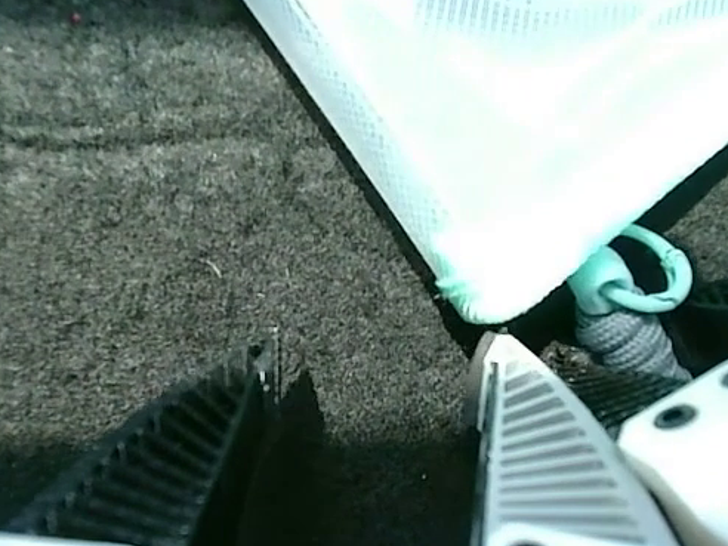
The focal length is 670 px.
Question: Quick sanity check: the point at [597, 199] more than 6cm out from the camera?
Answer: Yep

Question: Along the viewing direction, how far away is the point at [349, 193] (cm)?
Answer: It's 13.8cm away.

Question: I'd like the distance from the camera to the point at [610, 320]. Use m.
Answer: 0.137m or so.

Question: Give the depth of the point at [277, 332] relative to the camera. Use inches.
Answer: It's roughly 5.4in from the lens.

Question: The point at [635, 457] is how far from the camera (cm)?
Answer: Close to 9.4cm.

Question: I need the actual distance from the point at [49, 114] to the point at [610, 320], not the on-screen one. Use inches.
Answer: approx 4.6in

